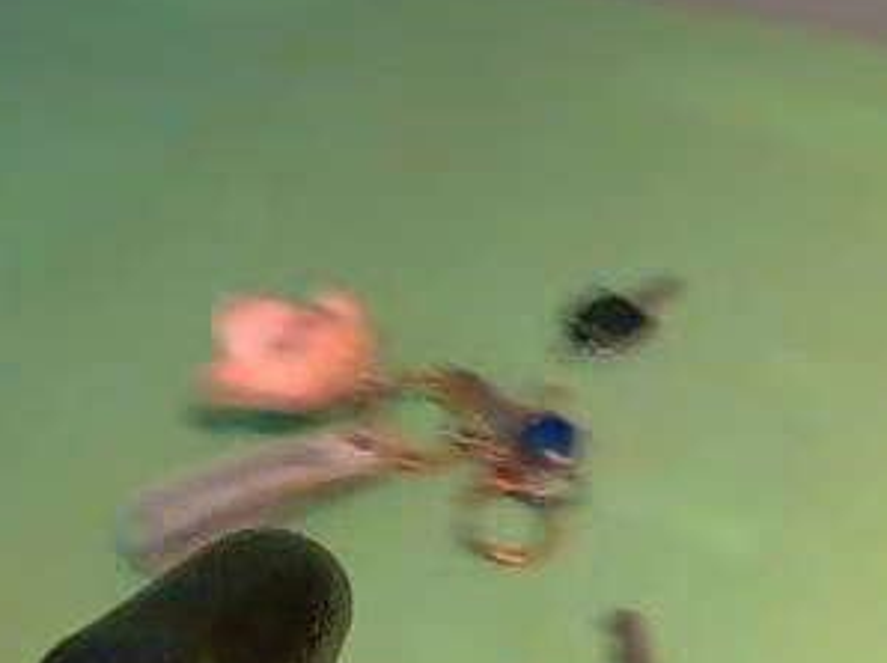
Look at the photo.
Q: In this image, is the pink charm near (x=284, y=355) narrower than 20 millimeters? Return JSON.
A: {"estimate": false}
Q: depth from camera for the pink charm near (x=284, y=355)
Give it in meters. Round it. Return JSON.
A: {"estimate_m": 0.28}
